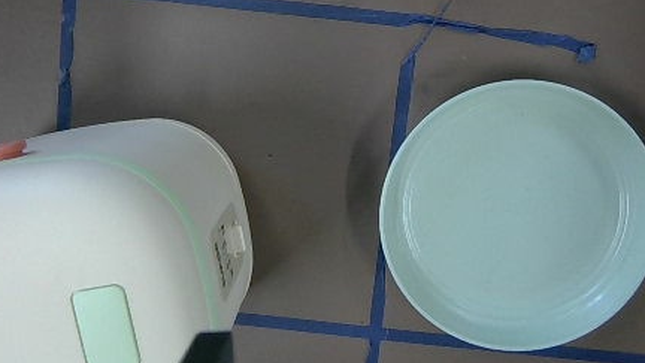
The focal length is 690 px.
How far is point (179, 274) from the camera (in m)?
0.343
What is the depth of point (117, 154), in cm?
36.1
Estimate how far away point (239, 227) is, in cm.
44.1
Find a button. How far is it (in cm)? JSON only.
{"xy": [102, 309], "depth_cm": 33.0}
